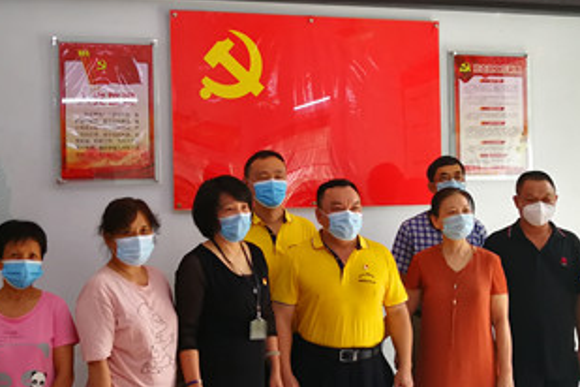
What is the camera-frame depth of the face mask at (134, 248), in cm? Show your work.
Opposite edges: (115, 250), (153, 250)
Actual size across the line of sight ~ 13.8 cm
Size in the image = 153 - 115 = 38 px
Focal length ~ 880 px
Depth = focal length * actual size / size in the image = 880 * 13.8 / 38 = 319.6 cm
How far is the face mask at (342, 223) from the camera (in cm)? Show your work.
Opposite edges: (328, 225), (362, 225)
Actual size across the line of sight ~ 14.0 cm
Size in the image = 362 - 328 = 34 px
Depth = focal length * actual size / size in the image = 880 * 14.0 / 34 = 362.4 cm
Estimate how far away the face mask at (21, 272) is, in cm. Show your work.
Opposite edges: (0, 272), (42, 272)
Actual size across the line of sight ~ 14.3 cm
Size in the image = 42 - 0 = 42 px
Depth = focal length * actual size / size in the image = 880 * 14.3 / 42 = 299.6 cm
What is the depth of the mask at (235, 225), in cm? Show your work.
Opposite edges: (219, 222), (251, 222)
Actual size across the line of sight ~ 12.4 cm
Size in the image = 251 - 219 = 32 px
Depth = focal length * actual size / size in the image = 880 * 12.4 / 32 = 341.0 cm
